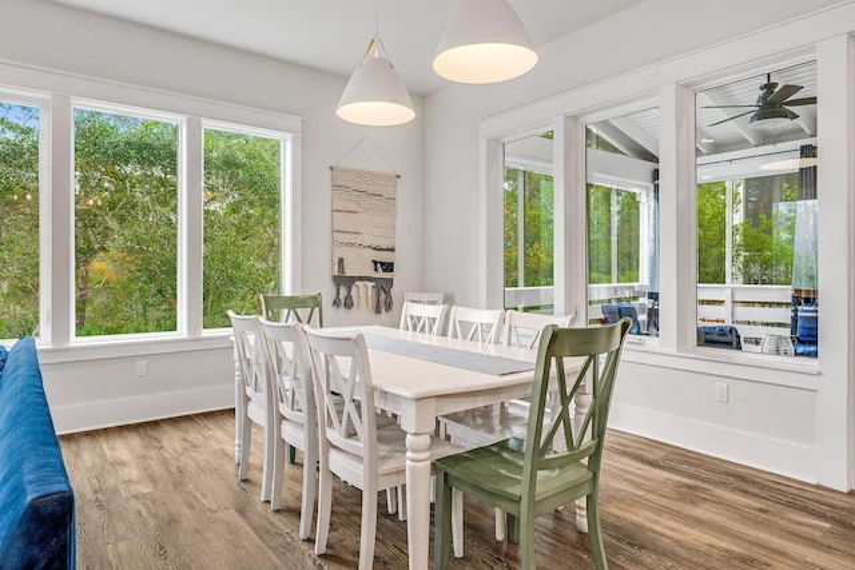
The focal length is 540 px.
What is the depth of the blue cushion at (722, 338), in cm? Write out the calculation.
Opposite edges: (696, 333), (741, 338)
Real size ≈ 28.0 cm
Size in the image = sqrt((741 - 696)^2 + (338 - 333)^2) = 45 px
Depth = focal length * real size / size in the image = 540 * 28.0 / 45 = 336.0 cm
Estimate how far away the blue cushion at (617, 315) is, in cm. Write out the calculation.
Opposite edges: (603, 321), (639, 321)
Real size ≈ 27.0 cm
Size in the image = 639 - 603 = 36 px
Depth = focal length * real size / size in the image = 540 * 27.0 / 36 = 405.0 cm
